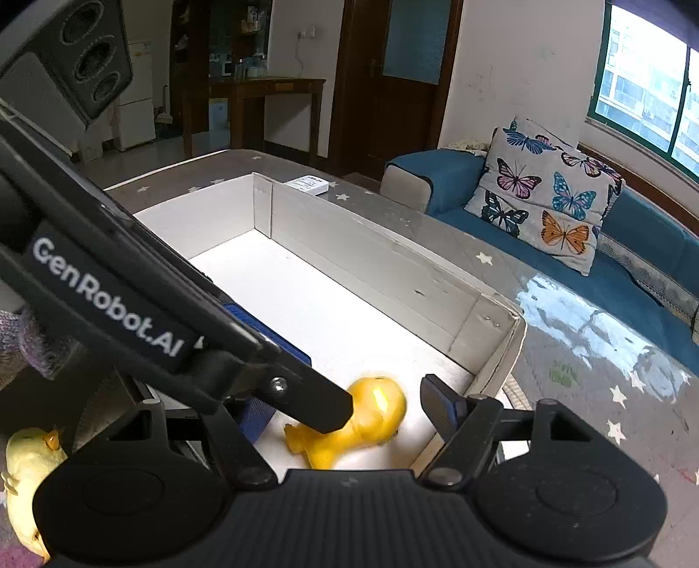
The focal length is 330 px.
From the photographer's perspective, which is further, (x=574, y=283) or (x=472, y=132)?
(x=472, y=132)

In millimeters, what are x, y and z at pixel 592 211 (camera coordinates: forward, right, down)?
(1074, 1056, -395)

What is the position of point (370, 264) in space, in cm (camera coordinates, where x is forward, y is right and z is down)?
(26.4, 1.7, -3.1)

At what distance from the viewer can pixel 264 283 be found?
0.289m

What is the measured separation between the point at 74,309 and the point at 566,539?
0.088 metres

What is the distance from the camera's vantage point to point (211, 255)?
31.2cm

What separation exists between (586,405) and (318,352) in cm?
24.0

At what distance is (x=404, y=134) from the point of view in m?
2.096

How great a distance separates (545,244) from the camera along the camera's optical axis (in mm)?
1172

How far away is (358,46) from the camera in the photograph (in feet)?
5.934

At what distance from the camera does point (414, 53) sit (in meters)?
1.787

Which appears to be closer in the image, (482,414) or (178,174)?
(482,414)

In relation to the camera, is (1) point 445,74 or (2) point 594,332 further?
(1) point 445,74

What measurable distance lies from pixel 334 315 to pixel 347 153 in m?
2.437

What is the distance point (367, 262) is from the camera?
10.41 inches

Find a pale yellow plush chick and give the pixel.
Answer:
(28, 472)

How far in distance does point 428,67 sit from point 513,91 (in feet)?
2.396

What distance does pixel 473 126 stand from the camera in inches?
63.15
